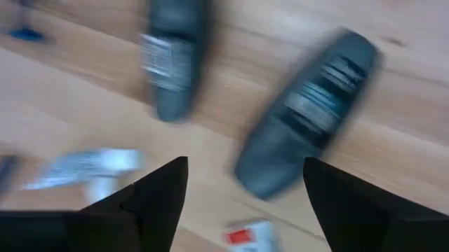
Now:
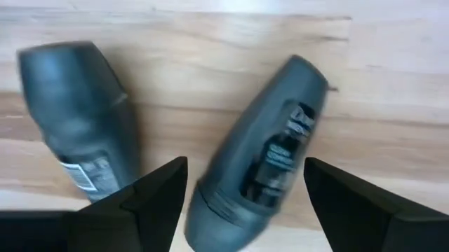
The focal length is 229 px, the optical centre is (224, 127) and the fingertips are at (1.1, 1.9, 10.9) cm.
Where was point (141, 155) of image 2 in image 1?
[207, 70]
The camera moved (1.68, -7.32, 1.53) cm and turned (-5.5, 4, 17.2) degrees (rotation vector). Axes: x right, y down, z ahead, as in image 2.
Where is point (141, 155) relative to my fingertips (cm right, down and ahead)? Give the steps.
Match in image 1: (207, 70)
Lens distortion: small
With the camera's turn undone = (207, 70) rotated by (5.5, -4, -17.2) degrees = (170, 56)
Disparity in y = 56 − 155 = -99 px
Pixels from centre = 56 − 127 = -71 px
Depth = (focal length × move down − pixels from centre × move ahead) ÷ disparity = (229 × (-7.32) − (-71) × 1.53) ÷ (-99) = (-1676.28 − (-108.63)) ÷ (-99) = -1567.65 ÷ (-99) = 15.8 cm
Right of the camera = (x − centre x) × depth ÷ focal length = (141 − 224) × 15.8 ÷ 229 = -5.7 cm
Down from the camera = (y − centre y) × depth ÷ focal length = (155 − 127) × 15.8 ÷ 229 = 1.9 cm
From the fingertips = (right, down, depth) − fingertips = (-5.7, 1.9, 15.8) − (1.1, 1.9, 10.9) = (-6.8, 0.0, 4.9) cm
Between the fingers? no
